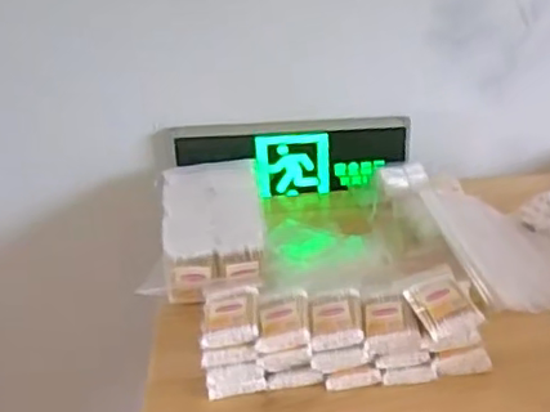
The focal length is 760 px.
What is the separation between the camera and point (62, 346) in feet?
5.19

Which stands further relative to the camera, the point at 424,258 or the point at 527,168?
the point at 527,168

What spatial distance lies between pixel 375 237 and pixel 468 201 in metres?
0.15

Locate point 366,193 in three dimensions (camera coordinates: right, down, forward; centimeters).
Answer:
(13.3, -1.8, 109.6)

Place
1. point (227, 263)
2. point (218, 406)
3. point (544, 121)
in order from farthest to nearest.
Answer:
point (544, 121)
point (227, 263)
point (218, 406)

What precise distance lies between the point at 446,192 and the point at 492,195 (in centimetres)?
12.6

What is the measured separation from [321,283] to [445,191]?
0.824ft

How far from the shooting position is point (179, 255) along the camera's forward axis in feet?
2.92

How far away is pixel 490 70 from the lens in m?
1.06

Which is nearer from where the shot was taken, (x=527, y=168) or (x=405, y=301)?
(x=405, y=301)

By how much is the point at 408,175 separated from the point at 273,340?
0.38m

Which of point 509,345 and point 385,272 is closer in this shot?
point 509,345

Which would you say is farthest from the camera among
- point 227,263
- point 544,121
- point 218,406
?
point 544,121

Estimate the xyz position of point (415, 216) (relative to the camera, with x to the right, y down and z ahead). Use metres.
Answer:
(0.179, 0.014, 0.957)

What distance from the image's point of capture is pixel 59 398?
61.94 inches

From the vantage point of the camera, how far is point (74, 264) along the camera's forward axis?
1594 mm

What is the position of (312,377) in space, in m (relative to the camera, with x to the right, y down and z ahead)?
(0.040, 0.178, 0.795)

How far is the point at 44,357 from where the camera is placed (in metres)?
1.57

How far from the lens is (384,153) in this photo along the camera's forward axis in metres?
1.10

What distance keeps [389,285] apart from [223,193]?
0.915 feet

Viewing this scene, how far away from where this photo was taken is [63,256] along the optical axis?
1.59 metres

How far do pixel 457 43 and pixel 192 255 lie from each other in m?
0.49

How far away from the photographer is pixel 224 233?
0.89m
